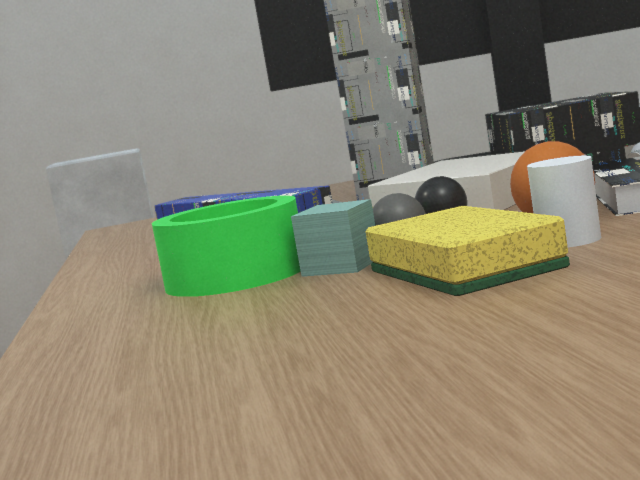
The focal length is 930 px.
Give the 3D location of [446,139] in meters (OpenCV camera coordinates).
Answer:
(0.581, -0.462, 4.266)

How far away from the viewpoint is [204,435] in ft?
1.130

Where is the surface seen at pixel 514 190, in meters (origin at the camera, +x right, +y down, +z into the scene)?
(0.133, -0.034, 0.635)

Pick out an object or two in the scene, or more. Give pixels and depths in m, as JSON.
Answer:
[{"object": "cube", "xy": [333, 237], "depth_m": 0.597}]

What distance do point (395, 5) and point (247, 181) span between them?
3.007 meters

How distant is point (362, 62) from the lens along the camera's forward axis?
0.870 meters

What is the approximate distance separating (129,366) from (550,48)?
433.4cm

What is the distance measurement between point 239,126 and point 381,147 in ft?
9.761

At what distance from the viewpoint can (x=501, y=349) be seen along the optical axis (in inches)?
15.16

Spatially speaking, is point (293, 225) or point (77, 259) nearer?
point (293, 225)

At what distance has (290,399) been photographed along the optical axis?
0.368 metres

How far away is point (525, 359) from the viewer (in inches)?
14.45

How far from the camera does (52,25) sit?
3.449 m

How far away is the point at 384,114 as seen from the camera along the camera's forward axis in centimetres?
87.5

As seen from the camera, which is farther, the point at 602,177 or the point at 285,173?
the point at 285,173

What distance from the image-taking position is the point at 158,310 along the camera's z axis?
1.918ft

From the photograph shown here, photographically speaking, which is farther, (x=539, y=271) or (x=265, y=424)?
(x=539, y=271)

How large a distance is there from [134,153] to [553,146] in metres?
1.469
